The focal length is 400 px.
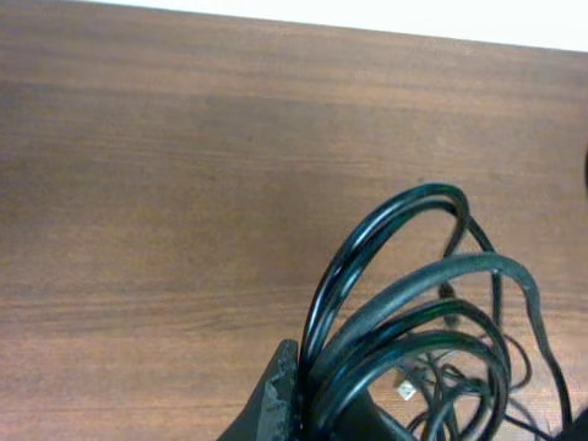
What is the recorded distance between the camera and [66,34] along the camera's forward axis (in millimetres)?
506

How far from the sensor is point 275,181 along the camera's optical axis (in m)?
0.433

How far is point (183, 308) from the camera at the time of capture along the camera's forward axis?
14.38 inches

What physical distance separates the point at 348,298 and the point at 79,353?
23.6 centimetres

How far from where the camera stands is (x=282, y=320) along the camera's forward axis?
1.202ft

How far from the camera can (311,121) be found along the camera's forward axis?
1.561 ft

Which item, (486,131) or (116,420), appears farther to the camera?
(486,131)

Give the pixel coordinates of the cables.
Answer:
(357,349)

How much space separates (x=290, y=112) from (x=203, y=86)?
109 mm

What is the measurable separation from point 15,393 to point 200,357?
0.140 m

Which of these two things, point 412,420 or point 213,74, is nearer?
point 412,420

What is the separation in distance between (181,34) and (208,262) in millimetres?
318

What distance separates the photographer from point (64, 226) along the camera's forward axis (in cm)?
39.3

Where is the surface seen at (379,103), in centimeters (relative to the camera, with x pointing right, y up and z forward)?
(10.9, 14.9, 49.8)

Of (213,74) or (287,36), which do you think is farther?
(287,36)

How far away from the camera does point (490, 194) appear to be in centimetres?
44.9

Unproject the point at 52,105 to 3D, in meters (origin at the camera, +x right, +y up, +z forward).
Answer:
(-0.264, 0.126, 0.456)

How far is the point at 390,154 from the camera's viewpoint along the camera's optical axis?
1.516ft
